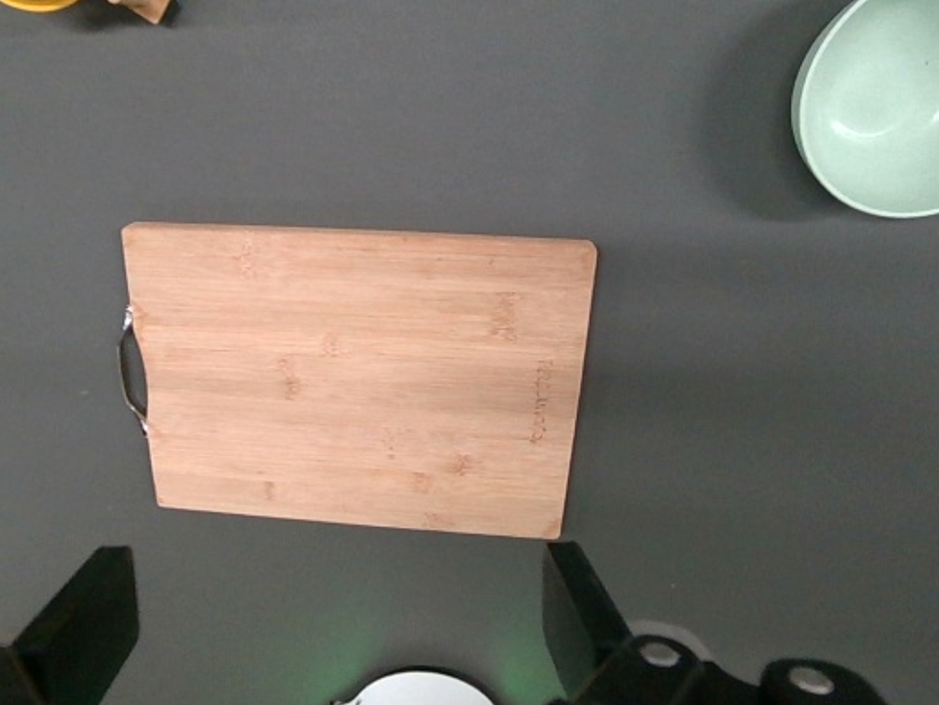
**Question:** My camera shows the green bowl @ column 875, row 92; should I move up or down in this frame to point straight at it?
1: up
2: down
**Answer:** 1

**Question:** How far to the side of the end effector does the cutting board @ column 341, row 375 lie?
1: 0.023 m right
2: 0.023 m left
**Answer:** 2

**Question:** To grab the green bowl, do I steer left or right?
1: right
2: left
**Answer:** 1

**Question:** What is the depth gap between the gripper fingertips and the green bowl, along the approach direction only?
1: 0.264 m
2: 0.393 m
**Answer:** 1

